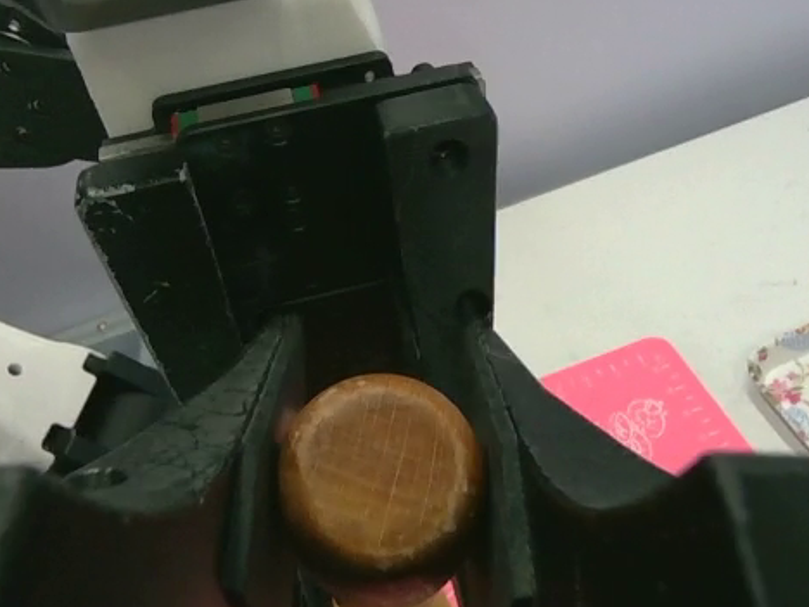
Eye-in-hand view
the wooden rolling pin depth (from camera): 0.093 metres.
width across the wooden rolling pin: 0.026 metres.
